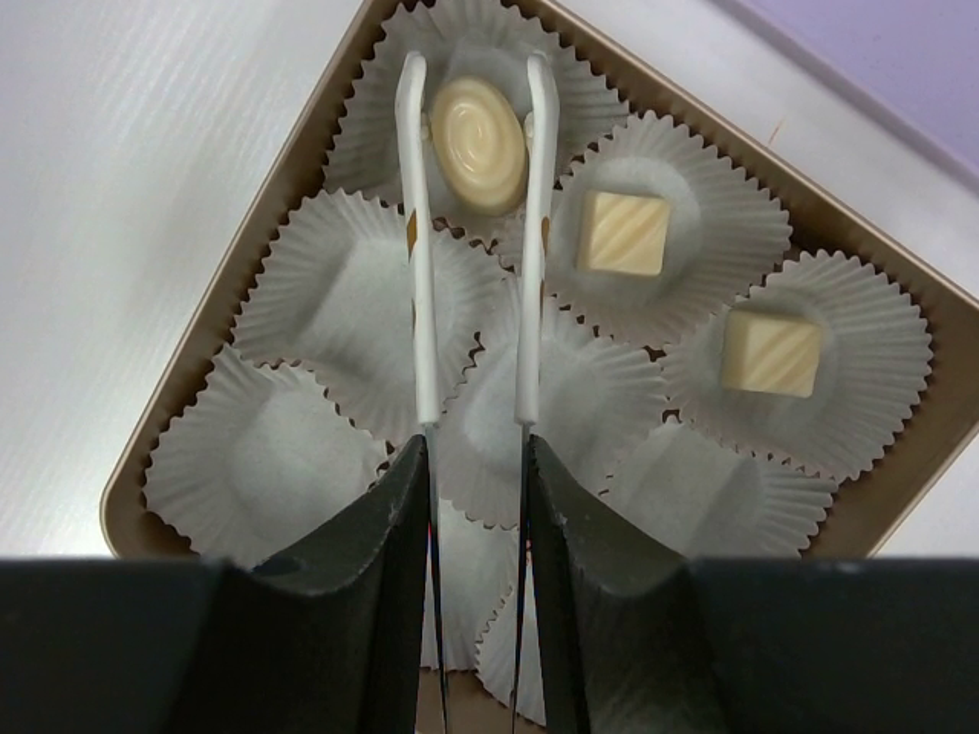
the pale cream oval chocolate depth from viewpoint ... 6 in
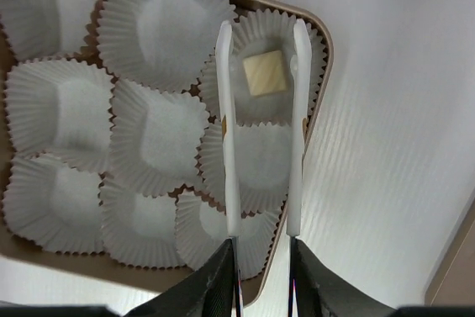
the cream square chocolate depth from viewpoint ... 8 in
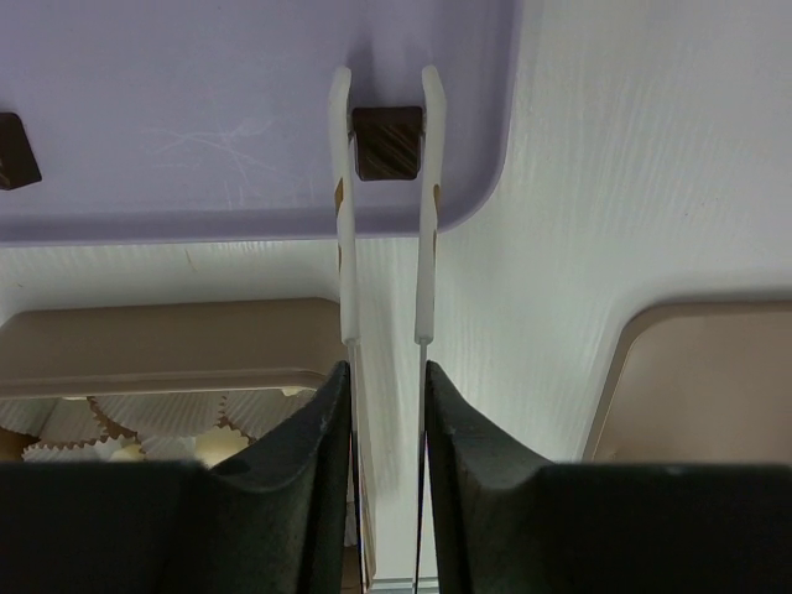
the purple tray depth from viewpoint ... 7 in
